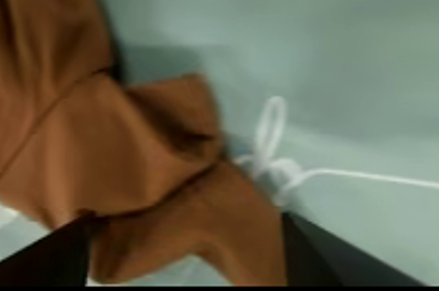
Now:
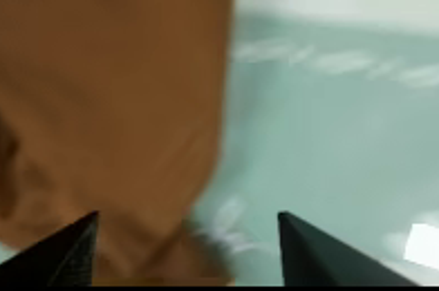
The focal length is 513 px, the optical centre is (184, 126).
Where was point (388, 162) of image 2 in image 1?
out of view
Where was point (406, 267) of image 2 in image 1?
out of view
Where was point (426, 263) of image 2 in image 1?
out of view
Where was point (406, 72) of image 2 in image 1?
out of view
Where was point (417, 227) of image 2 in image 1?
out of view
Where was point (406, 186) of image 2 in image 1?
out of view
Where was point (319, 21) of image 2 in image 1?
out of view
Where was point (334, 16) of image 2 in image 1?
out of view
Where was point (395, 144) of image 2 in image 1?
out of view
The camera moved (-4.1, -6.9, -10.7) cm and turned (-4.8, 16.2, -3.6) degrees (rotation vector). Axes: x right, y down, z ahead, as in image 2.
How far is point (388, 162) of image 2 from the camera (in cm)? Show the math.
Same point in image 1: out of view, so can't triangulate
Estimated depth: about 24.2 cm
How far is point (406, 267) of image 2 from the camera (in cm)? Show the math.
Same point in image 1: out of view, so can't triangulate
Estimated depth: about 26.0 cm
